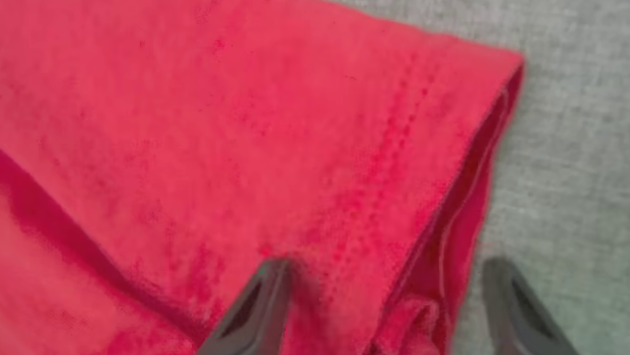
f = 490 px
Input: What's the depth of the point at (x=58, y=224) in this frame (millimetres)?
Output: 141
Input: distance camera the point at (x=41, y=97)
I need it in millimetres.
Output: 142
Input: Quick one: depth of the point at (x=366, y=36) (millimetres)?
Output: 106
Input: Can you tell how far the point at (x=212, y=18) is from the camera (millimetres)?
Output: 122
